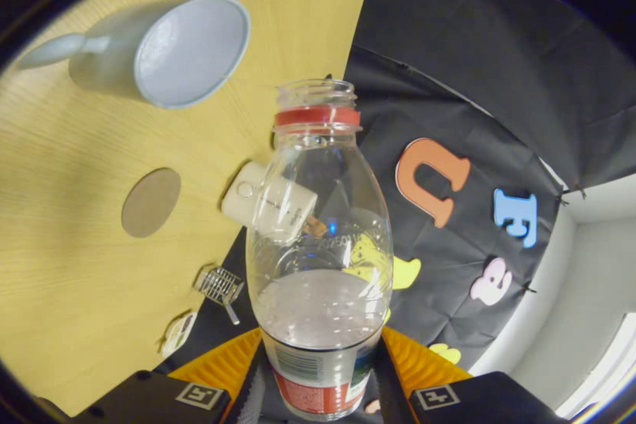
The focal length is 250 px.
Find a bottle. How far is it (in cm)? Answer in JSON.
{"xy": [318, 245], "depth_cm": 8.8}
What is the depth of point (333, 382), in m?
0.101
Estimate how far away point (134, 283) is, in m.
0.350
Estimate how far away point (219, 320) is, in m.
0.798
